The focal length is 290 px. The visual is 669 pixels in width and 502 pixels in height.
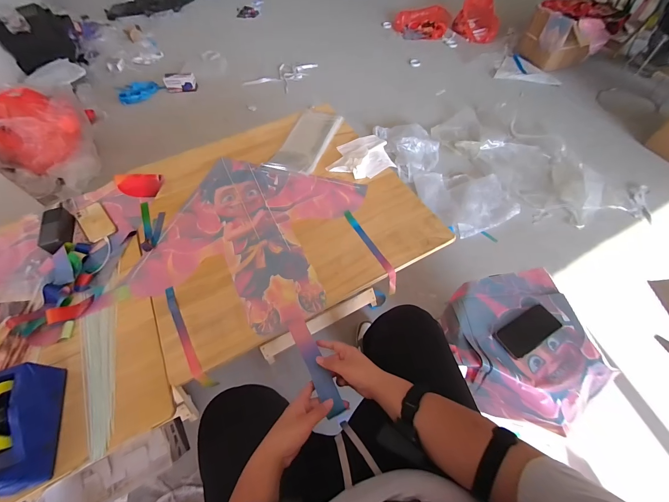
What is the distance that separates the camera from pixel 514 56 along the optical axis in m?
1.92

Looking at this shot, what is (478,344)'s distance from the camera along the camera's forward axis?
2.312 ft

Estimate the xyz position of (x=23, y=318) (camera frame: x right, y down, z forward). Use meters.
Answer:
(-0.718, 0.156, 0.668)

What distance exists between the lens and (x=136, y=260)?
772 mm

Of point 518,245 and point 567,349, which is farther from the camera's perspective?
point 518,245

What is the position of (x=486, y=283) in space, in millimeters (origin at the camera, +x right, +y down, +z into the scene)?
(423, 89, 804)

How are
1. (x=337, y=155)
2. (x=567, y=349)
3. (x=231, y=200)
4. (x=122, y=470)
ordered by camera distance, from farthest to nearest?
(x=337, y=155) > (x=231, y=200) > (x=567, y=349) > (x=122, y=470)

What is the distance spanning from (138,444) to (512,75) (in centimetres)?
257.0

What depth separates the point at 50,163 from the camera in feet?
5.09

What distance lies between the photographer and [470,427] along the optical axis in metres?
0.42

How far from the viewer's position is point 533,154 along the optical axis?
4.754 feet

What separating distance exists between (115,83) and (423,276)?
258.7 cm

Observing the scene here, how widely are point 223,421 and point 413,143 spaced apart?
156.8cm

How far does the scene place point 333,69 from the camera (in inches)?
81.75

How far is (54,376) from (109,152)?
1.61m

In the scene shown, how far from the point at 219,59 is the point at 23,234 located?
80.01 inches

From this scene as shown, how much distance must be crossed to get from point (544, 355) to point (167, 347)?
34.78 inches

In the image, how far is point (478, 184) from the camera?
4.834 ft

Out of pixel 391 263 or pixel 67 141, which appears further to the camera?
pixel 67 141

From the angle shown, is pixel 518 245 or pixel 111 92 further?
pixel 111 92

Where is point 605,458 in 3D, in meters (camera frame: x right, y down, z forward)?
(0.969, 0.742, 1.035)

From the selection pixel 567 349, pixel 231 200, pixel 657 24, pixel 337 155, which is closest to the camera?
pixel 567 349

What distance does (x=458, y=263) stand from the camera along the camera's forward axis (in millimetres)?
1374
